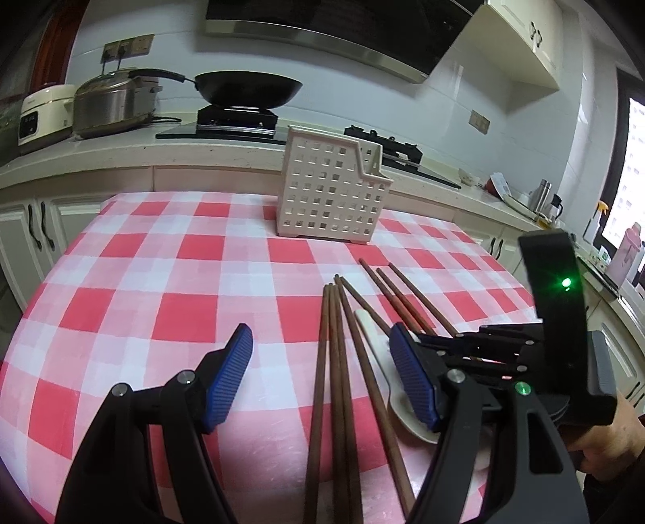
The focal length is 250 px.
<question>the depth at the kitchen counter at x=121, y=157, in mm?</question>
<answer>~309 mm</answer>
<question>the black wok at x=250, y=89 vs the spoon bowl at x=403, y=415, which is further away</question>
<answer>The black wok</answer>
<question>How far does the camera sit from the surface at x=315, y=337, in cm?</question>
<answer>~20.9 cm</answer>
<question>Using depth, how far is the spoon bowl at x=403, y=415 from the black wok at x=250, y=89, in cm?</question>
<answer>~64.9 cm</answer>
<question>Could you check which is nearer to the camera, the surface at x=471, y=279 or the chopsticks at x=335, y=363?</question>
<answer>The chopsticks at x=335, y=363</answer>
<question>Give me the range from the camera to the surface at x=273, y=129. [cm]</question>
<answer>~56.6 cm</answer>
